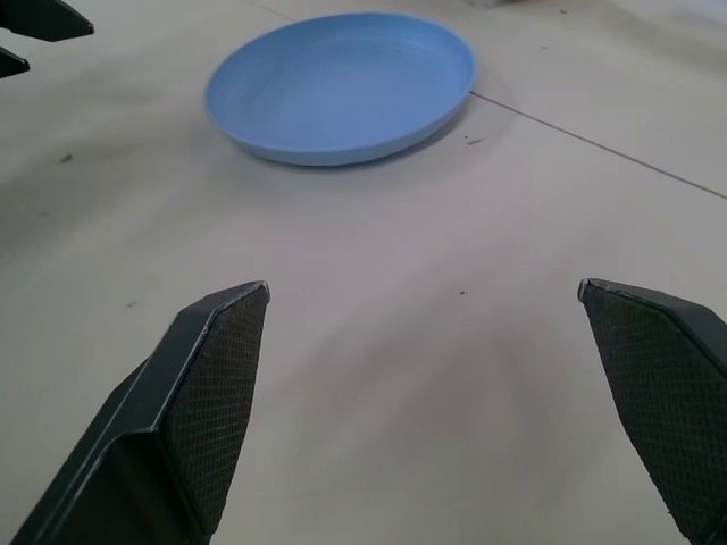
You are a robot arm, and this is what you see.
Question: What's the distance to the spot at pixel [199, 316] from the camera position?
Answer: approximately 8 centimeters

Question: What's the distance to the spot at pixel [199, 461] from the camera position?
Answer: approximately 7 centimeters

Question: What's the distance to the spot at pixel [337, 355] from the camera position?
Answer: approximately 21 centimeters

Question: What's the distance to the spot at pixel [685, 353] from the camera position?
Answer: approximately 7 centimeters

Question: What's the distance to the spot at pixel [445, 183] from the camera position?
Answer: approximately 28 centimeters

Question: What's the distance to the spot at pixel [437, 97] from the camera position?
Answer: approximately 33 centimeters

